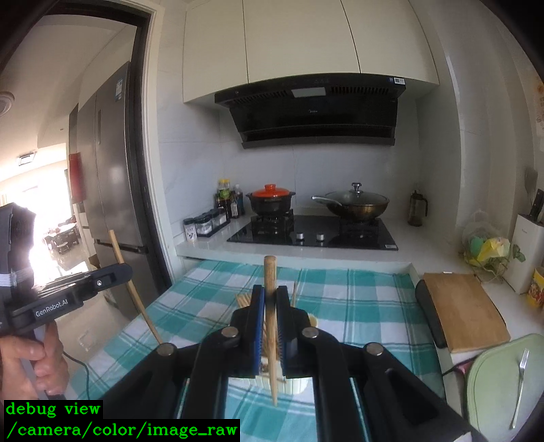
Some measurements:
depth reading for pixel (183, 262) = 98.9cm
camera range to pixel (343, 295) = 60.9cm
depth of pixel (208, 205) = 121.9cm
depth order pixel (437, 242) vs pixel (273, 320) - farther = pixel (437, 242)
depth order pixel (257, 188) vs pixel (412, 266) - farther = pixel (257, 188)
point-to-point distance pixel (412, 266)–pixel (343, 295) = 28.6cm
